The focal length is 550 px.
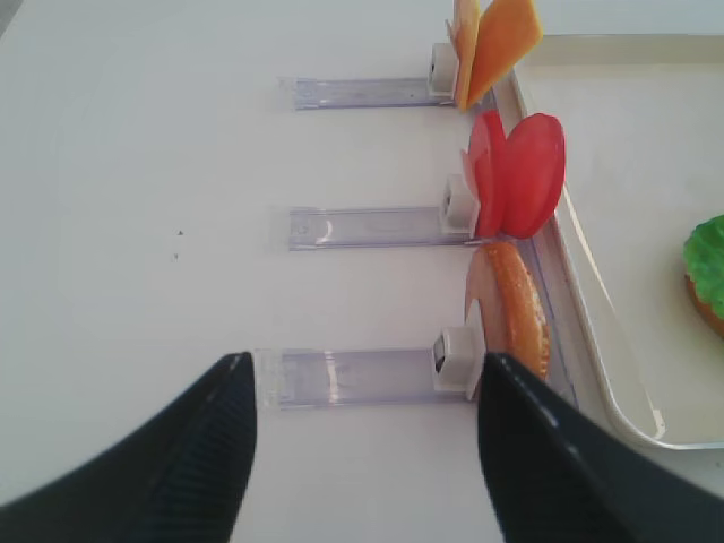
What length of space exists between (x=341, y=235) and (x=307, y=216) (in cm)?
3.1

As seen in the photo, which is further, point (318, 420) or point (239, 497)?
point (318, 420)

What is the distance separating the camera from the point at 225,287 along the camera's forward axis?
36.6 cm

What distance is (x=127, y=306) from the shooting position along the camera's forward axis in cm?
35.9

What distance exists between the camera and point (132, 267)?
376 mm

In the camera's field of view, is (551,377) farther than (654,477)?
Yes

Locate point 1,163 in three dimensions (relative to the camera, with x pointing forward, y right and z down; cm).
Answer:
(43.2, -28.0, -6.5)

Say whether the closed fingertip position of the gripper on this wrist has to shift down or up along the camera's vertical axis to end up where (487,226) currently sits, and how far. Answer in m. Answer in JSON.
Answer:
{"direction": "up", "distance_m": 0.041}

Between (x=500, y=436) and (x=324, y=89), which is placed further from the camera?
(x=324, y=89)

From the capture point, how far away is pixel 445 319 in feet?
1.157

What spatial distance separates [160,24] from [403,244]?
35.2cm

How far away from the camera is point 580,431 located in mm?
85

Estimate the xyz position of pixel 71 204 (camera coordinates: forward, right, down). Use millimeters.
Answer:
(409, -214, -32)

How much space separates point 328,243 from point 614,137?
25.2 centimetres

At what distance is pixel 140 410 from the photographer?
12.54 inches

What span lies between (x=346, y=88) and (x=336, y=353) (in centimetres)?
25.4

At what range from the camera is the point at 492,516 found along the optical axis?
0.941 ft

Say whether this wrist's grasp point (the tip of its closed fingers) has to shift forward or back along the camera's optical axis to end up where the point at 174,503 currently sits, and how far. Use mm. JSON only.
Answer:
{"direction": "back", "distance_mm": 47}

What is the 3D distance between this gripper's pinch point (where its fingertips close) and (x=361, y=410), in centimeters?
20.7

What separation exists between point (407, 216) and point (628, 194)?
0.167 meters

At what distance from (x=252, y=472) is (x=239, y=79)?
33.9 centimetres

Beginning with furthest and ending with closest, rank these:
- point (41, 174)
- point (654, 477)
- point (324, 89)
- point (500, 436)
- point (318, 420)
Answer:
point (324, 89)
point (41, 174)
point (318, 420)
point (500, 436)
point (654, 477)

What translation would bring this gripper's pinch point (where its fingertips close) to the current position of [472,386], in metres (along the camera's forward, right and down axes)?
(0.180, 0.058, 0.047)

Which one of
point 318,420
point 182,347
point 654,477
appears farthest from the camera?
point 182,347

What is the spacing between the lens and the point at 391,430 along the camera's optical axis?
311 mm

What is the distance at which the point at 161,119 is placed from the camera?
46.4 centimetres

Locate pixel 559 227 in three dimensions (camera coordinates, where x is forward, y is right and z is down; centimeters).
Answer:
(37.5, 13.2, -1.3)
